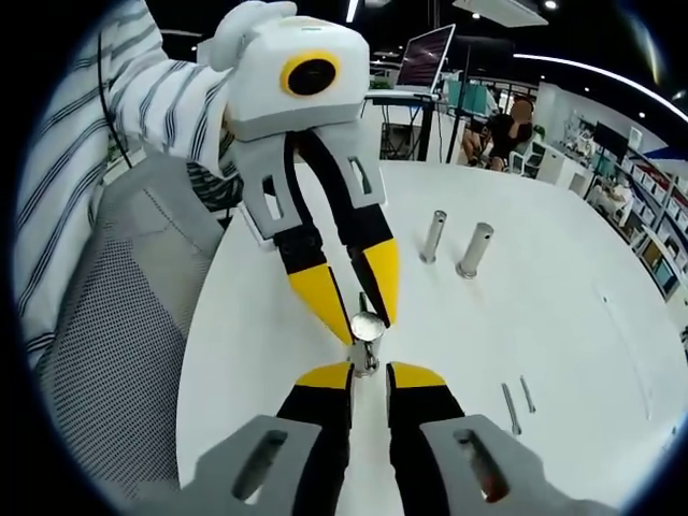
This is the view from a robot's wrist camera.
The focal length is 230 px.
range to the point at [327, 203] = 34.5 centimeters
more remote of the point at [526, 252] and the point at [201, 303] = The point at [526, 252]
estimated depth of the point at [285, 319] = 19.5 centimeters
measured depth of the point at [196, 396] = 13.0 centimeters
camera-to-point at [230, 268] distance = 23.9 centimeters
